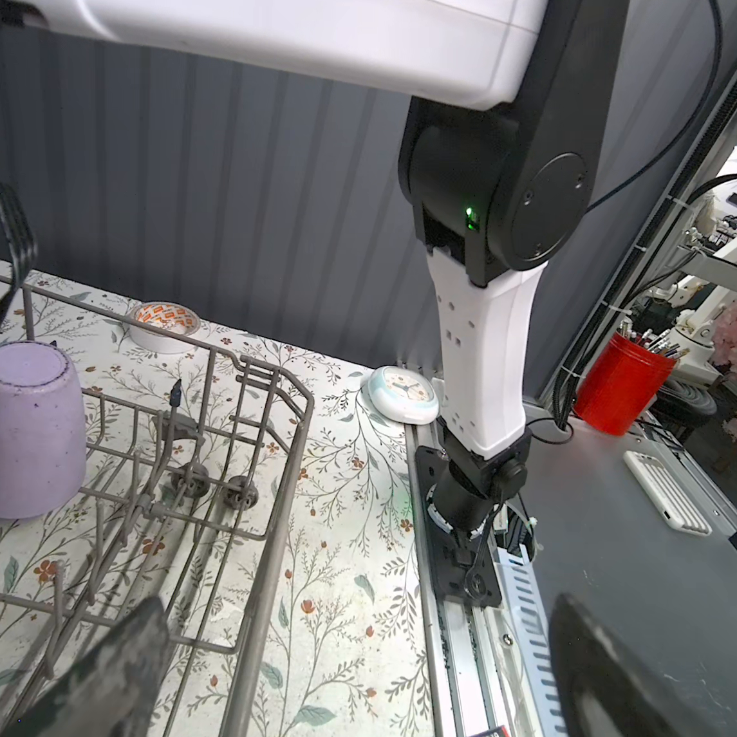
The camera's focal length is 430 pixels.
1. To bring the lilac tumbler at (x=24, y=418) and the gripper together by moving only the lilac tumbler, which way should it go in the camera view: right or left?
Right.
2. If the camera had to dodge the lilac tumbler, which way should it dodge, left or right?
Right.
